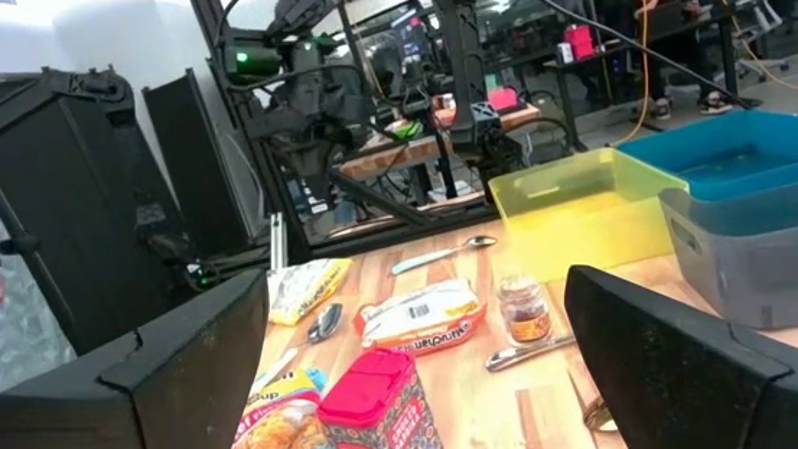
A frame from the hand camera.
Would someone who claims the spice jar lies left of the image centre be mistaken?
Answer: yes
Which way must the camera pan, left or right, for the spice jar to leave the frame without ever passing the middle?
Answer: left
